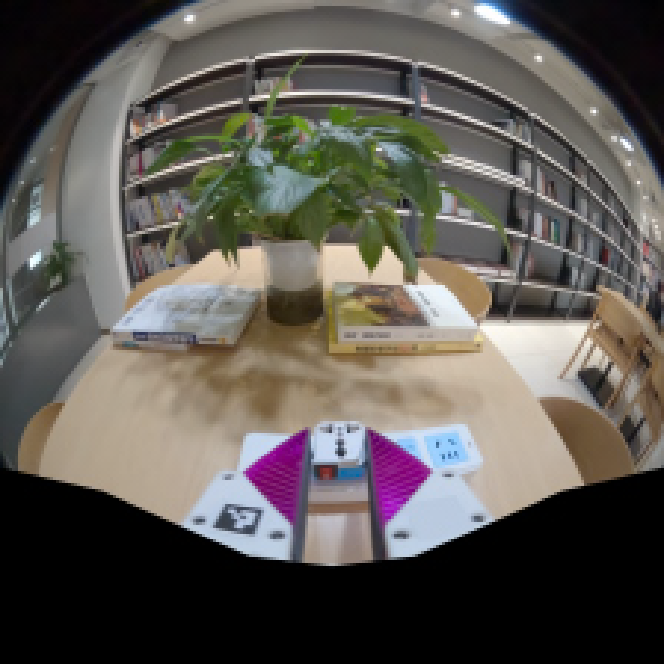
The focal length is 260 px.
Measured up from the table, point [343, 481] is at 3.1 cm.
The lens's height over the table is 20.6 cm.
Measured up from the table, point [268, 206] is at 19.3 cm.
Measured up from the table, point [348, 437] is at 5.7 cm.
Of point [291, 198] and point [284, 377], point [291, 198] is higher.
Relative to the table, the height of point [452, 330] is 3.5 cm.
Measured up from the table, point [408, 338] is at 2.5 cm.
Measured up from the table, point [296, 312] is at 2.3 cm.
